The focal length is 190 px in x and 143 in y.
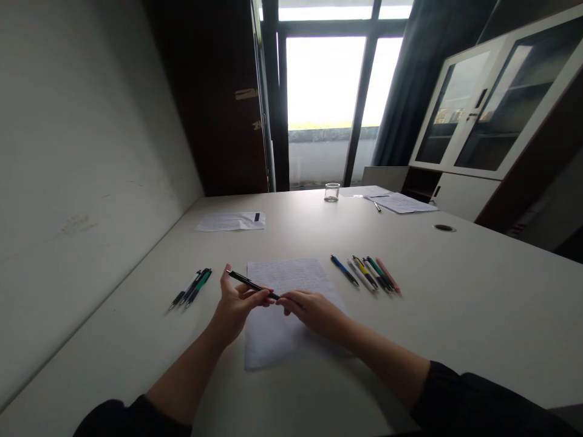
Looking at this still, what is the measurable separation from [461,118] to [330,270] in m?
1.81

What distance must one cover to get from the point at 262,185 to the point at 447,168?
1539 millimetres

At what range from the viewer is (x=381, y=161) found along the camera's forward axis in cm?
217.0

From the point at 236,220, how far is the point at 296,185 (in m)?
2.74

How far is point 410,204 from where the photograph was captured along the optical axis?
96.3 cm

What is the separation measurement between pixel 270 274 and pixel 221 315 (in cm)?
21.2

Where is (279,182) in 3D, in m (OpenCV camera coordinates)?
(-0.145, -0.555, 2.183)

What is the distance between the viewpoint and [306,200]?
1.10 meters

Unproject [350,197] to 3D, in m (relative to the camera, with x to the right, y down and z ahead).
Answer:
(0.326, -0.160, 1.100)

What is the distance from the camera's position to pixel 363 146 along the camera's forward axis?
234.5 cm

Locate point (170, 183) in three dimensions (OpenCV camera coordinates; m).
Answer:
(-0.547, -0.210, 0.811)

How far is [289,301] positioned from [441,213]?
83.9 cm

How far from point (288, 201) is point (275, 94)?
4.625 ft

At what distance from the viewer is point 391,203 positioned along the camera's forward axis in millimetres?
974

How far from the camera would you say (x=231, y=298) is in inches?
13.22

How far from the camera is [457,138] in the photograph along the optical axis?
5.008ft

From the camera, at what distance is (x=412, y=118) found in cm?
185.5

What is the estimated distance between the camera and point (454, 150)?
1599mm
